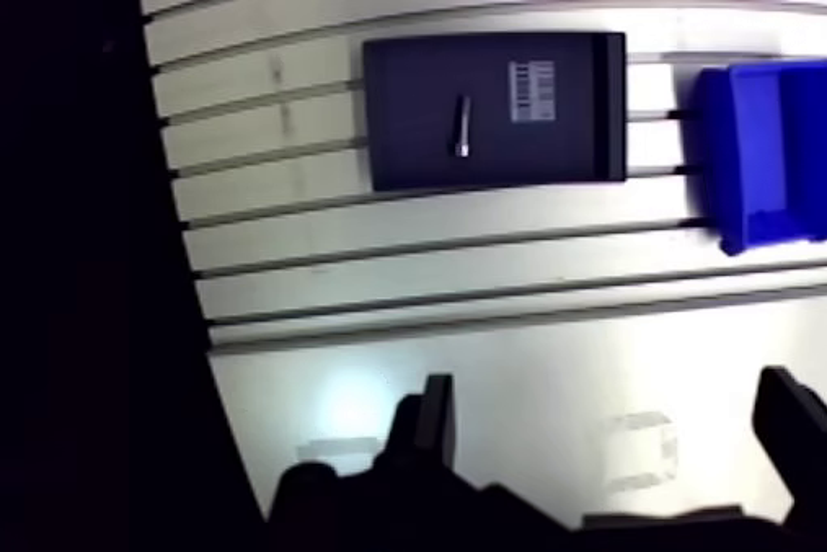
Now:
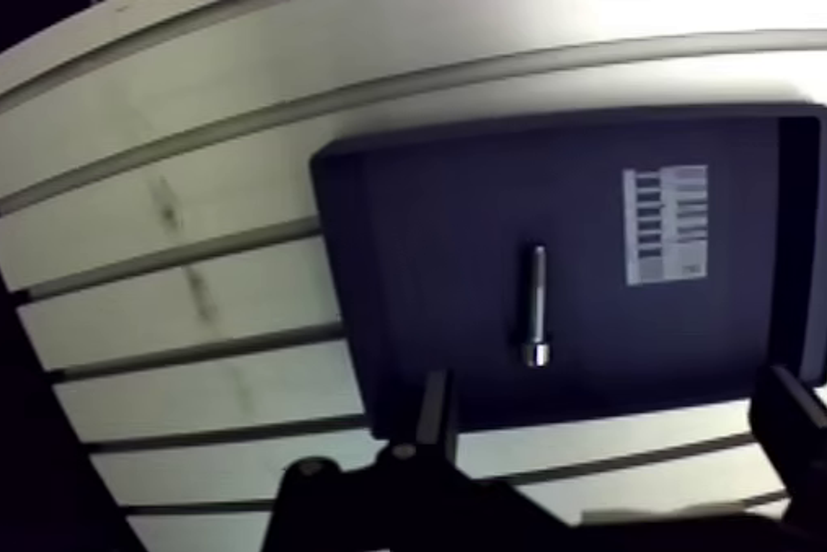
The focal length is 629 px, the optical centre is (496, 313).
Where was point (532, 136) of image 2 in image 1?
[466, 44]
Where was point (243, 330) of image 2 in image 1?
[307, 140]
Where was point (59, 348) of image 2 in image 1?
[187, 152]
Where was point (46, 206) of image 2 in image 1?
[200, 67]
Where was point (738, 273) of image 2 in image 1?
[573, 119]
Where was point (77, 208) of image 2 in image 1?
[221, 68]
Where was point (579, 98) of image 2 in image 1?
[490, 28]
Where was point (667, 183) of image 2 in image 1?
[532, 69]
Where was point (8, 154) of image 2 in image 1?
[181, 36]
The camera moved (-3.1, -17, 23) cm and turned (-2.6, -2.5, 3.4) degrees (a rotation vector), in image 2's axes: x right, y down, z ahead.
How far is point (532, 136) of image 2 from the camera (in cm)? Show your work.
Match in image 1: (466, 44)
Lens distortion: too large to triangulate
Depth ≈ 23.6 cm
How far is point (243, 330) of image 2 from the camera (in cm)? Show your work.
Match in image 1: (307, 140)
Lens distortion: too large to triangulate
Depth ≈ 27.7 cm
